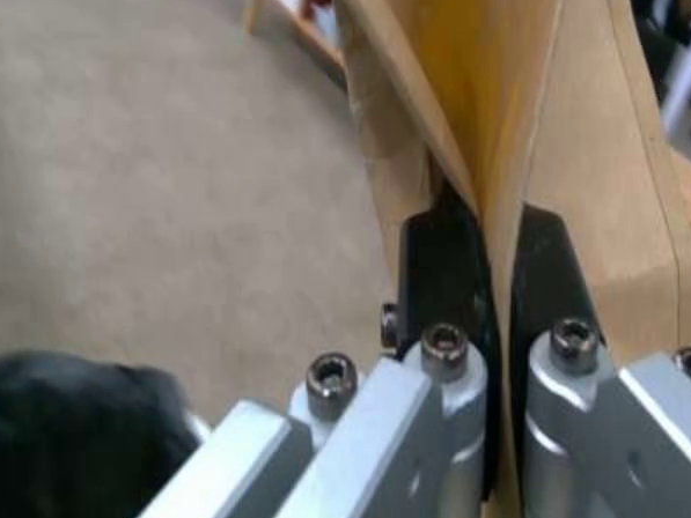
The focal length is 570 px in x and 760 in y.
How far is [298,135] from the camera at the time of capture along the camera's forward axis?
157.4 cm

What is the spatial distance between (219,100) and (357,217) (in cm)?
50.2

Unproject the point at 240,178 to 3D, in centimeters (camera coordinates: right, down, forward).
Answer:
(-23.9, -14.3, 135.1)

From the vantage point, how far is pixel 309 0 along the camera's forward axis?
1.717m

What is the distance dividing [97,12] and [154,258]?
95.1 cm

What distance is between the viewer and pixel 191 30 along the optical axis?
1857mm

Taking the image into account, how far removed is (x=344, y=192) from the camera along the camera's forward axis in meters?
1.443

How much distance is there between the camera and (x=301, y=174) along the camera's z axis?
144.5cm

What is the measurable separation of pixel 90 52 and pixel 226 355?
927 millimetres

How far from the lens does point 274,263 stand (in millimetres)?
1175

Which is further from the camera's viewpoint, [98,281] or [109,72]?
[109,72]

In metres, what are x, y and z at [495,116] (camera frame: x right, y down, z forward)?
(0.034, -0.024, 0.123)

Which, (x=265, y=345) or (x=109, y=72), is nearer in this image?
(x=265, y=345)

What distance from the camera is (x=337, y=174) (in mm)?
1496

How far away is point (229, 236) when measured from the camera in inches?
47.01

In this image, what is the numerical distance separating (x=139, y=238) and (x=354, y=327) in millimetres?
423

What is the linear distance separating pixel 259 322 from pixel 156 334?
17.2cm

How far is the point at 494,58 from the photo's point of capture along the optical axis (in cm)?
12.5

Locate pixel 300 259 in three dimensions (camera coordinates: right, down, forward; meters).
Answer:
(-0.088, 0.000, 1.204)

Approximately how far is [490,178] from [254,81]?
1.693m
